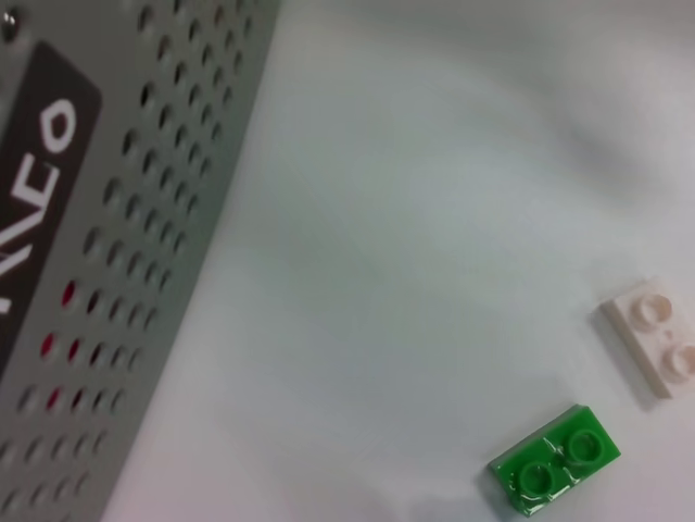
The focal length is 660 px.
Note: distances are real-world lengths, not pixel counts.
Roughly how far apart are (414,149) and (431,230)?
1.06 inches

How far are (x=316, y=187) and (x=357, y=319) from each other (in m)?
0.044

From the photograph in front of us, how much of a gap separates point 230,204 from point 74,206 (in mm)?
95

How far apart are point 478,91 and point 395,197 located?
44 mm

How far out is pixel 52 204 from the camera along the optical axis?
11.0 cm

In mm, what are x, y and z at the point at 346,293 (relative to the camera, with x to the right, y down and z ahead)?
(2, 8, 203)

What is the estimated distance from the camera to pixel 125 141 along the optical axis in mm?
128

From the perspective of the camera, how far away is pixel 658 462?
0.187 meters

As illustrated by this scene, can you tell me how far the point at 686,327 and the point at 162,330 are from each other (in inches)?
5.70

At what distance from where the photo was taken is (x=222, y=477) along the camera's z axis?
194 mm

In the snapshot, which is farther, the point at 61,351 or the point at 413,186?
the point at 413,186

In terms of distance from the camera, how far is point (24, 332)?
11.4 cm

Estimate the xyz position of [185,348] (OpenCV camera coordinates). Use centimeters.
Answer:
(-4.7, 2.5, 20.2)

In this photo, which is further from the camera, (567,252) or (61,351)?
(567,252)

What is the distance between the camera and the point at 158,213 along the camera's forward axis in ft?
0.505

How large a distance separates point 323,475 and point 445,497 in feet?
0.116

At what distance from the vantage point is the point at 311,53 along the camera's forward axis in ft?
0.721

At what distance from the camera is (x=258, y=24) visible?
0.625ft

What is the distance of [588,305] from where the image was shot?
0.197 metres

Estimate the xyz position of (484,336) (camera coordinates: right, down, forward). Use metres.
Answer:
(0.043, 0.021, 0.197)

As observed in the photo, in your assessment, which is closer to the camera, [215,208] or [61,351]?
[61,351]
